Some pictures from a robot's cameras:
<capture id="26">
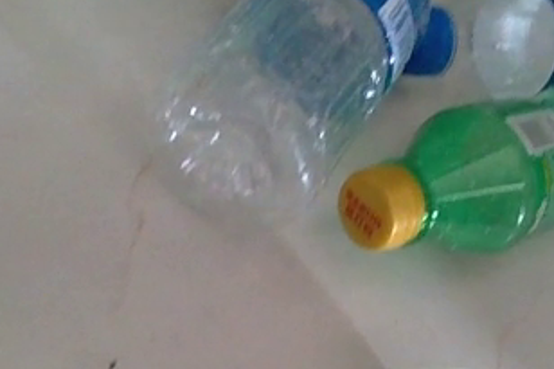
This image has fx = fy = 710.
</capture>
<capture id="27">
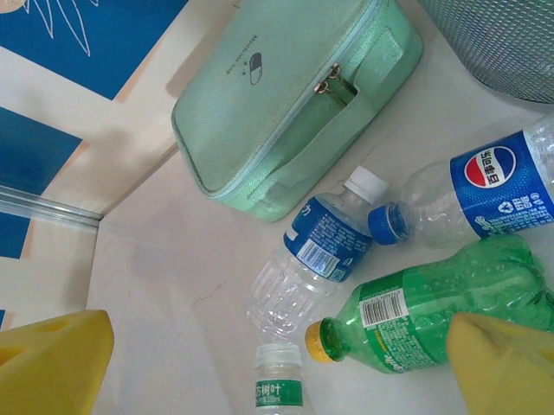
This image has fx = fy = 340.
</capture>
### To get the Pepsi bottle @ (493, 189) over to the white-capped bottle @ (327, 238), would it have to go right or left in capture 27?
left

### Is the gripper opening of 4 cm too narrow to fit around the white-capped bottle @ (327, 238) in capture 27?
yes

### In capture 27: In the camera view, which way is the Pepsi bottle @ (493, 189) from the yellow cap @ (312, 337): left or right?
right

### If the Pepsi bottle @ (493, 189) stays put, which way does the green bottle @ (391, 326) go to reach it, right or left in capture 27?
right

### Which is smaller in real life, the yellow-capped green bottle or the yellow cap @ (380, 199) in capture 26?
yellow cap

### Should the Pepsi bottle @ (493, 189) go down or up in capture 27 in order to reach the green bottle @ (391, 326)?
down

